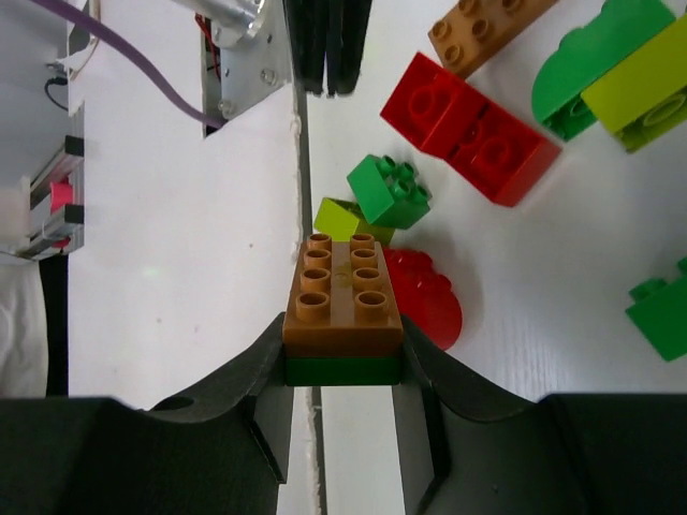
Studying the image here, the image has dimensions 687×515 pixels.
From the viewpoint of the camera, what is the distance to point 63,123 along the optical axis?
1251 mm

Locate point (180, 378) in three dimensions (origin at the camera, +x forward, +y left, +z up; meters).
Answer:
(0.407, 0.165, -0.112)

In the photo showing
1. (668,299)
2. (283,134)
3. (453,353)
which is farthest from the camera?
(283,134)

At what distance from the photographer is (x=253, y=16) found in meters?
0.319

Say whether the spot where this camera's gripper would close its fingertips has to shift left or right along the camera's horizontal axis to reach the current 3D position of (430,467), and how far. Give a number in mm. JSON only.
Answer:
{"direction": "right", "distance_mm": 17}

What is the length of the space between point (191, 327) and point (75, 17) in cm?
26.8

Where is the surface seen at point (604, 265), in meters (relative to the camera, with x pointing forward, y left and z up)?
(0.165, -0.100, -0.001)

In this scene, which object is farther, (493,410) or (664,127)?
(664,127)

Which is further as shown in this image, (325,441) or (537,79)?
(325,441)

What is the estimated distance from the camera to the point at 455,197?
0.695ft

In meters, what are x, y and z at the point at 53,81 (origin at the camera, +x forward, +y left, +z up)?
(1.045, 0.746, 0.455)

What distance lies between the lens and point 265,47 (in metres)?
0.315

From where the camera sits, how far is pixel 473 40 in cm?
19.6

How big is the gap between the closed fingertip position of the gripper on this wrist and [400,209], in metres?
0.082

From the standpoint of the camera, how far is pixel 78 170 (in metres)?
0.675

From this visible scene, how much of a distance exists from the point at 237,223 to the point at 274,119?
0.088m

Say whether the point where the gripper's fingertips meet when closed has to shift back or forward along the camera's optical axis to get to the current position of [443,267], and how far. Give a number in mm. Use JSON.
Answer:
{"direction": "forward", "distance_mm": 67}

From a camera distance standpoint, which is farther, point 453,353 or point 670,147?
point 453,353

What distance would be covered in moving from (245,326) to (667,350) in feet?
0.894

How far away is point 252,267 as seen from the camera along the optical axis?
12.81 inches

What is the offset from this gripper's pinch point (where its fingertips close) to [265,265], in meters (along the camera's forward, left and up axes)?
(0.165, 0.061, 0.019)

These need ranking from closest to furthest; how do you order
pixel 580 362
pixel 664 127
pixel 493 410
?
pixel 493 410 < pixel 664 127 < pixel 580 362

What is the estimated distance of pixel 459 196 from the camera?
0.210 m

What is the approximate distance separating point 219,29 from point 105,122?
0.344m

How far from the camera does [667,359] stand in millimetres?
126

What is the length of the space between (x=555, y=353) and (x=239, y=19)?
1.042 ft

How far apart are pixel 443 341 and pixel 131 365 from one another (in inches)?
17.02
